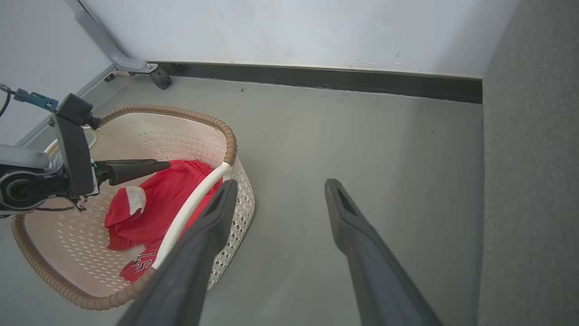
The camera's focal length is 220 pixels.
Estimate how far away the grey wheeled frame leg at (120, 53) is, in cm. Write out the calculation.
True size ≈ 31.5 cm
Edge pixels: (75, 16), (164, 89)
Size in pixels = √((164 − 75)² + (89 − 16)²) = 115 px
Depth = focal length × true size ÷ size in pixels = 220 × 31.5 ÷ 115 = 60.3 cm
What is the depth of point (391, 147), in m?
0.363
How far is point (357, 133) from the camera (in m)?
0.396
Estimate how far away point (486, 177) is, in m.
0.188
